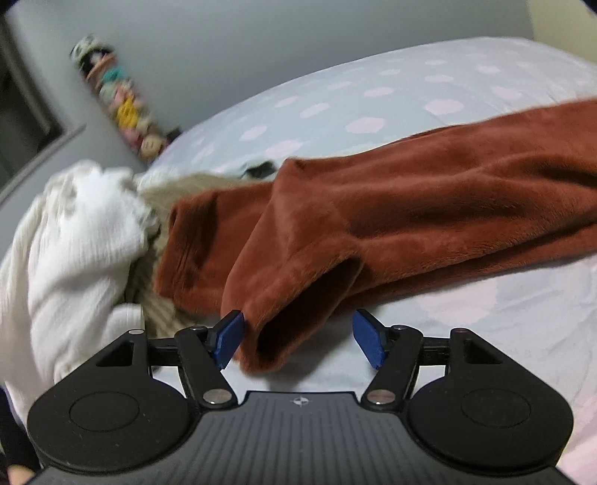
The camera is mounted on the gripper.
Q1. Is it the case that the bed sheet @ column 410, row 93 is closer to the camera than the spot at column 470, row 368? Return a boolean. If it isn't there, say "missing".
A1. False

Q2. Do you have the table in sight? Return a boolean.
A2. False

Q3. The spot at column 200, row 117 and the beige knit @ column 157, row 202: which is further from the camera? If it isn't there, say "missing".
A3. The spot at column 200, row 117.

